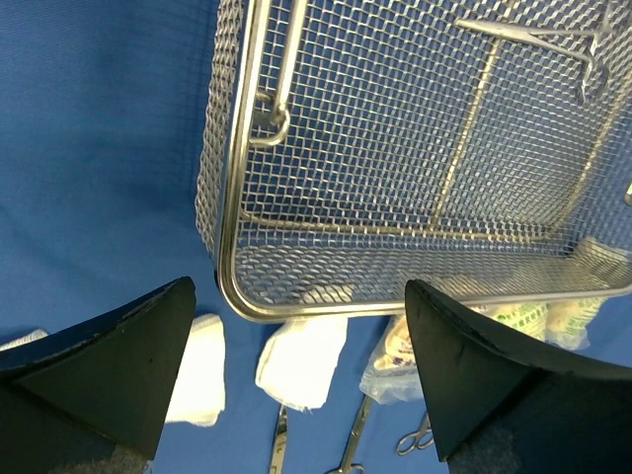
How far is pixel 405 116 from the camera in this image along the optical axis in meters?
0.22

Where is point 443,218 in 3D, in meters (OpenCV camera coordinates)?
(0.090, -0.016, 0.270)

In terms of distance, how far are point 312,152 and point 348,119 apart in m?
0.03

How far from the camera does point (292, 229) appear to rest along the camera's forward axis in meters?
0.22

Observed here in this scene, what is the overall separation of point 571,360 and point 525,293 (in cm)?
18.1

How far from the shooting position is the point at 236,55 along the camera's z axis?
0.303ft

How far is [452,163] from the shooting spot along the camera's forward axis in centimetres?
25.2

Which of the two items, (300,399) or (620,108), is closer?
(300,399)

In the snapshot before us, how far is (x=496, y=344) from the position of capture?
0.276 ft

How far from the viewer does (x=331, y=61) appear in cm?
18.9

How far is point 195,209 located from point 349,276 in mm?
84

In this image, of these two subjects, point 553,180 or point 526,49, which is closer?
point 526,49

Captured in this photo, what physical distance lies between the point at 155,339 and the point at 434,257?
0.634 feet

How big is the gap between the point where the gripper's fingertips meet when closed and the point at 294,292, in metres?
0.02

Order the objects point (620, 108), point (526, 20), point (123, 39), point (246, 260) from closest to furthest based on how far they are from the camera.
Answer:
1. point (123, 39)
2. point (246, 260)
3. point (526, 20)
4. point (620, 108)

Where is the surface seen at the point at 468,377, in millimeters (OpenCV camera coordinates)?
(36, 32, 91)

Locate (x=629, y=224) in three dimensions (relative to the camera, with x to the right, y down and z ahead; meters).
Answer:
(0.263, -0.014, 0.319)

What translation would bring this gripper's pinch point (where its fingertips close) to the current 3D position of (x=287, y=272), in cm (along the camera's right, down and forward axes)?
(-0.8, -0.2, 3.9)

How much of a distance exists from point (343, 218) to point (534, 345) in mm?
156

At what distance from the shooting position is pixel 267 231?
213 millimetres

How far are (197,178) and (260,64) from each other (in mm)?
101

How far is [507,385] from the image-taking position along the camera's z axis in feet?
0.24

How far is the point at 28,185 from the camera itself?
0.15 metres

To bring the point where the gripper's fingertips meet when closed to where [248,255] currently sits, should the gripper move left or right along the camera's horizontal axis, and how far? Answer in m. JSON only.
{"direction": "left", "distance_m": 0.028}

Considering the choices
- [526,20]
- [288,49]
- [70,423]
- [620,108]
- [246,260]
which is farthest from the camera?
[620,108]

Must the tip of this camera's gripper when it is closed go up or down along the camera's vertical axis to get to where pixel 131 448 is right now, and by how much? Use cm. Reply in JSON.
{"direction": "down", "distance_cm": 3.6}

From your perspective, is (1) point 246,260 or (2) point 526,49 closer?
(1) point 246,260
